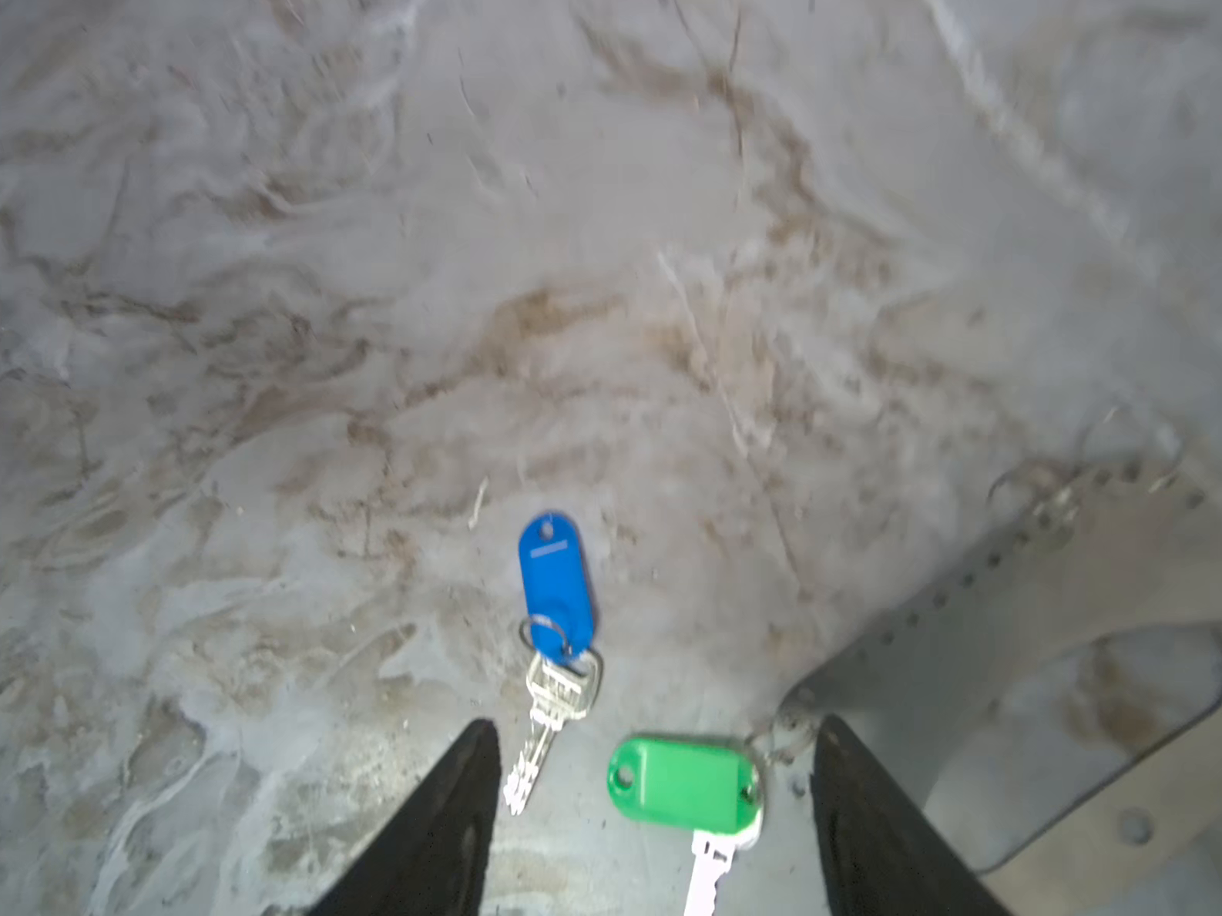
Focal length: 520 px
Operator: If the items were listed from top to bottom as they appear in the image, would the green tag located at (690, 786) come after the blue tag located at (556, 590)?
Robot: yes
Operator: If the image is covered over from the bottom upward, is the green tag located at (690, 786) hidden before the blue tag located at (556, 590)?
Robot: yes
